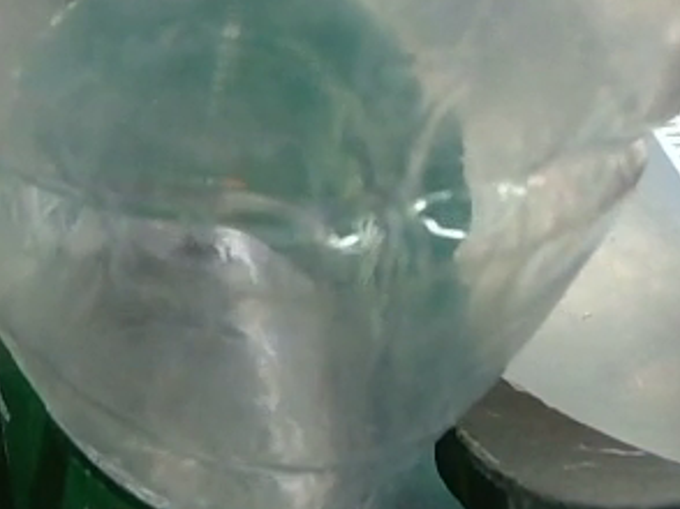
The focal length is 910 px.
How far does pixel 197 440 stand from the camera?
0.250 ft

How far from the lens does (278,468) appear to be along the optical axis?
3.00 inches

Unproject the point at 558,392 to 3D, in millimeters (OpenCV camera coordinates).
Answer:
(123, 78, 552)

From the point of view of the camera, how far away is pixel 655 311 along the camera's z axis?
2.015 ft

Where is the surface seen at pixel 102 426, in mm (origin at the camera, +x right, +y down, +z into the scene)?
(-21, 15, 78)

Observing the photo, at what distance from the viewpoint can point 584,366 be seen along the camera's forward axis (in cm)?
56.9

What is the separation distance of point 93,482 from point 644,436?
0.51 m

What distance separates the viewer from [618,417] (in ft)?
1.81

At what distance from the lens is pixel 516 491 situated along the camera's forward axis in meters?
0.07

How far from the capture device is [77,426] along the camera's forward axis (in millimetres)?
79

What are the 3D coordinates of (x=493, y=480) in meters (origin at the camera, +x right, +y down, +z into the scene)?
(0.011, 0.016, 0.071)

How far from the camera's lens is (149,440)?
3.03 inches

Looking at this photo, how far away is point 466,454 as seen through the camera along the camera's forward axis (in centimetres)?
7.7
